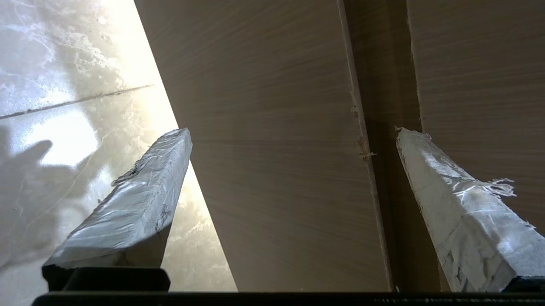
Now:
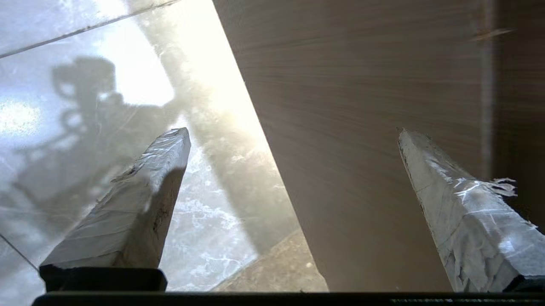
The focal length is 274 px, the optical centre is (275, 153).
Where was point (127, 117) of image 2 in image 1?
[56, 200]
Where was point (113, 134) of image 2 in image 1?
[36, 219]
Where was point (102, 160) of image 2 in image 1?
[16, 249]
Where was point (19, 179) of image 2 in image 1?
out of view
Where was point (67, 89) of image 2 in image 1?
out of view
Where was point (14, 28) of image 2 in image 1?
out of view
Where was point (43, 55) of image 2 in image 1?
out of view
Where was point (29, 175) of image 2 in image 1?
out of view
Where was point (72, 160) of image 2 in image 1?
out of view
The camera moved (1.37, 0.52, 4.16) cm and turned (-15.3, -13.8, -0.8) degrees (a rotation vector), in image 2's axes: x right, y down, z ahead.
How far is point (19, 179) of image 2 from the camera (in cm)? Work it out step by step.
Match in image 1: out of view, so can't triangulate
Depth ≈ 38.3 cm
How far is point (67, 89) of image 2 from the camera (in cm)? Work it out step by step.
Match in image 1: out of view, so can't triangulate
Depth ≈ 38.2 cm
